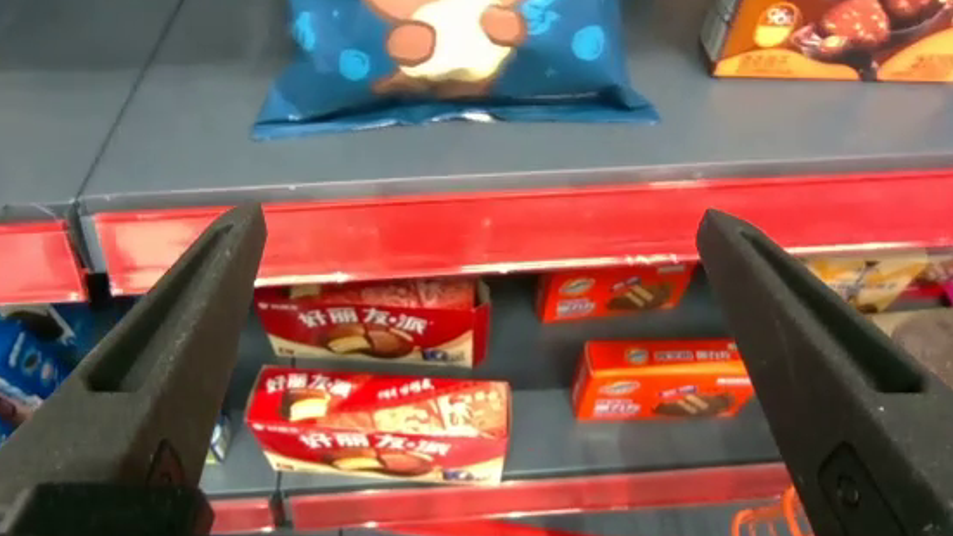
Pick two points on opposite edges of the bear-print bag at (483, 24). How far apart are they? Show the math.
True span ≈ 14.4 cm
Edge pixels: (293, 33), (620, 18)
Span in the image = √((620 − 293)² + (33 − 18)²) = 327 px
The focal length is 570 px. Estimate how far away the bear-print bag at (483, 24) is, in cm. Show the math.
Depth = focal length × true span / span in the image = 570 × 14.4 / 327 = 25.1 cm
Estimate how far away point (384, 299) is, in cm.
56.0
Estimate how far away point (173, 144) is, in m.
0.275
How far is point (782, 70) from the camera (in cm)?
29.7
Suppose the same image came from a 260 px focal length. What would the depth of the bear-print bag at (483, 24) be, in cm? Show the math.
Depth = focal length × true span / span in the image = 260 × 14.4 / 327 = 11.4 cm
